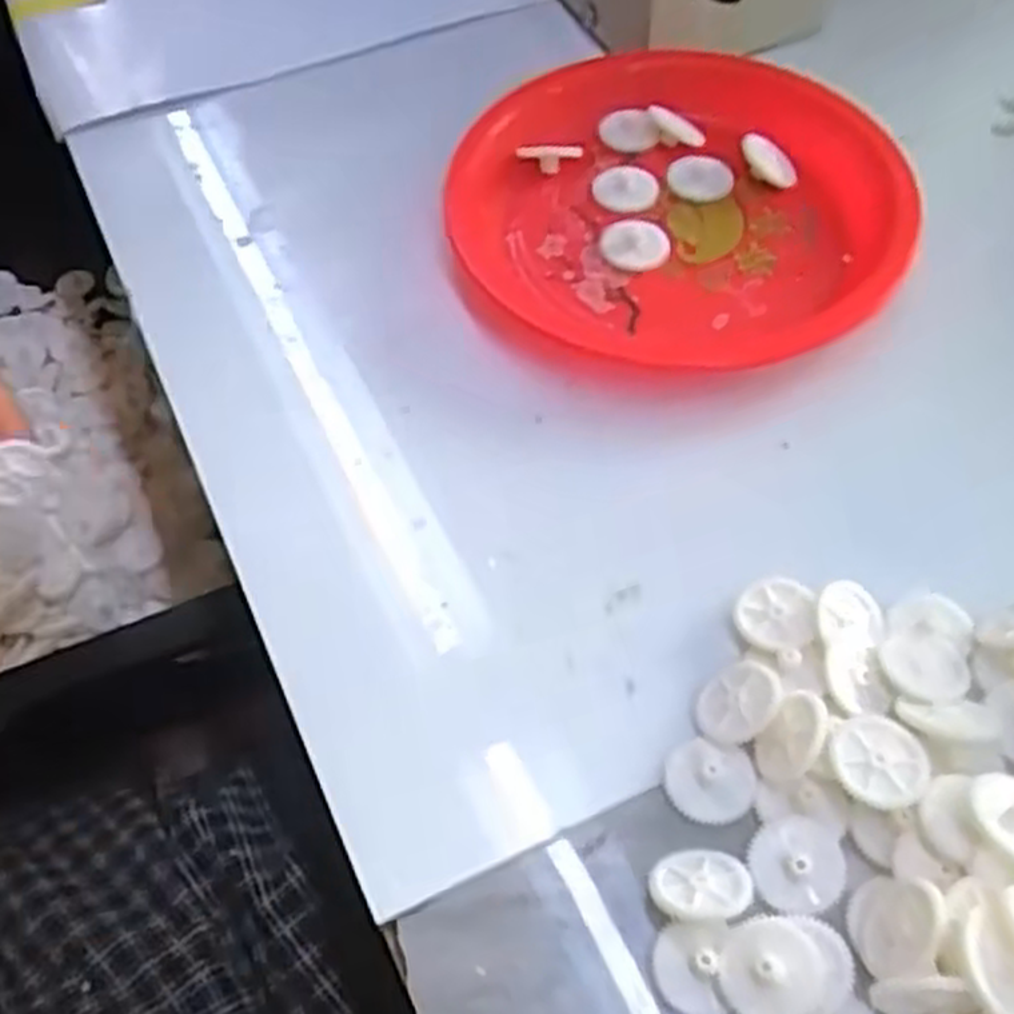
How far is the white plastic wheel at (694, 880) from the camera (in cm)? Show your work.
Endpoints: (648, 884), (753, 884)
Real span ≈ 2.4 cm
Span in the image = 753 − 648 = 105 px
Focal length ≈ 1060 px
Depth = focal length × real span / span in the image = 1060 × 2.4 / 105 = 24.2 cm
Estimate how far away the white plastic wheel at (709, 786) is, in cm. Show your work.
Endpoints: (663, 780), (757, 780)
Real span ≈ 2.2 cm
Span in the image = 757 − 663 = 94 px
Depth = focal length × real span / span in the image = 1060 × 2.2 / 94 = 24.8 cm
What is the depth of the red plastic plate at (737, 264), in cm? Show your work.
Endpoints: (442, 210), (921, 210)
Real span ≈ 16.1 cm
Span in the image = 921 − 442 = 479 px
Depth = focal length × real span / span in the image = 1060 × 16.1 / 479 = 35.6 cm
